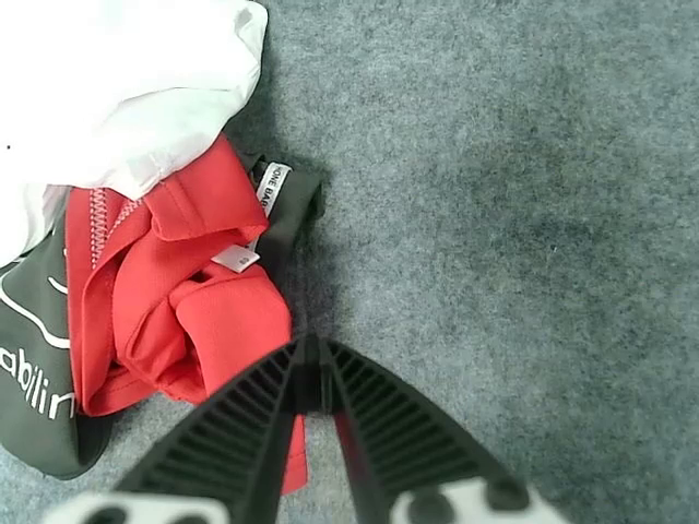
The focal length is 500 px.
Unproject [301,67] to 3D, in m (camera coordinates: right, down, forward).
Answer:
(-0.018, -0.091, 0.238)

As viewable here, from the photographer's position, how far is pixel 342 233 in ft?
0.800

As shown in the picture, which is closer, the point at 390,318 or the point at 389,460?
the point at 389,460

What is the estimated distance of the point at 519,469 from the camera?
25.4 cm

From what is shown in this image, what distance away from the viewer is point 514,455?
253 millimetres

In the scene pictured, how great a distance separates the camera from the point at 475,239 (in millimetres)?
243

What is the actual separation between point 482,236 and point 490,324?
0.044 m

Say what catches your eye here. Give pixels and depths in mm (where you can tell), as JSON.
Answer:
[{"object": "dark shirt", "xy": [38, 372]}, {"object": "red shirt", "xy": [187, 296], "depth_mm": 179}, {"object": "white shirt", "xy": [121, 88]}]

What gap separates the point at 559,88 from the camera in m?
0.234

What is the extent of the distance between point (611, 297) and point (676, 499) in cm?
11.4

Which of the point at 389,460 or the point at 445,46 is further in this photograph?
the point at 445,46

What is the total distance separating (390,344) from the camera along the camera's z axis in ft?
0.813

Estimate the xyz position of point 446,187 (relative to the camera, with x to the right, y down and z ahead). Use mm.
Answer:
(51, -35, 241)

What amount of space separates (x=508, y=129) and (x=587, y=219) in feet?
0.189

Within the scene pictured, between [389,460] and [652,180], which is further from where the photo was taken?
[652,180]

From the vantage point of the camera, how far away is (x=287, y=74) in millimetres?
238

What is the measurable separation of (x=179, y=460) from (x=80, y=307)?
0.114m

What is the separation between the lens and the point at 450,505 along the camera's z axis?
0.073 metres
